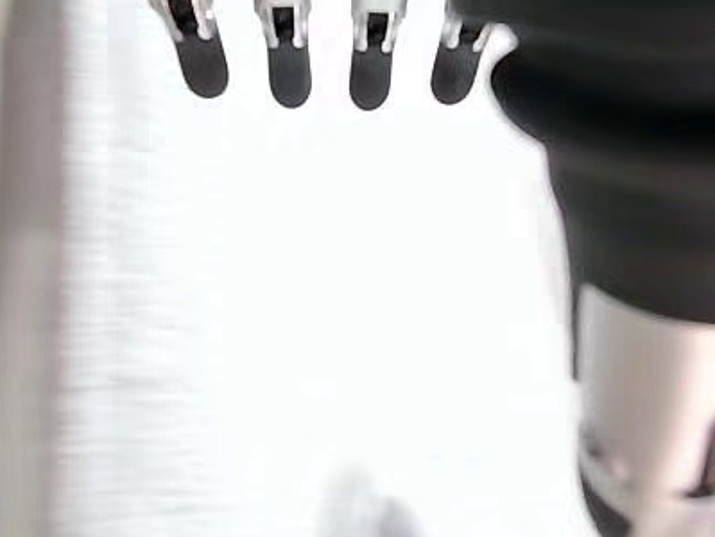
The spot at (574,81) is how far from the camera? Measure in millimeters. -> Around 71 millimeters
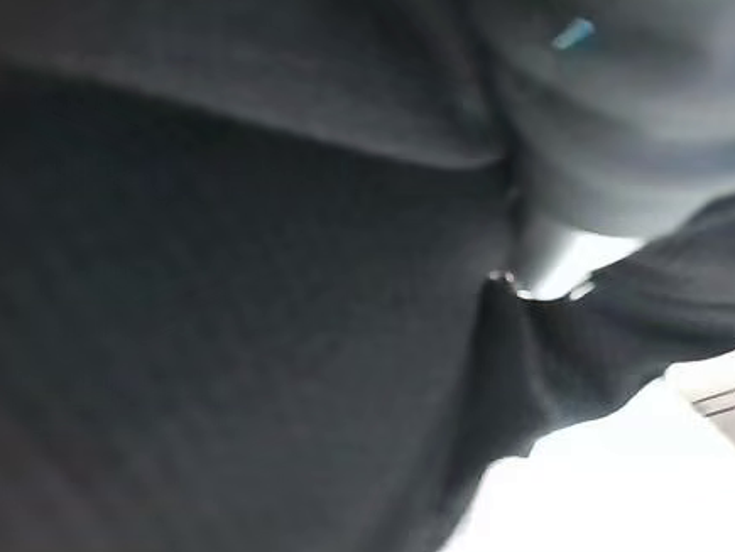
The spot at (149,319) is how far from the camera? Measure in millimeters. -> Around 90 millimeters
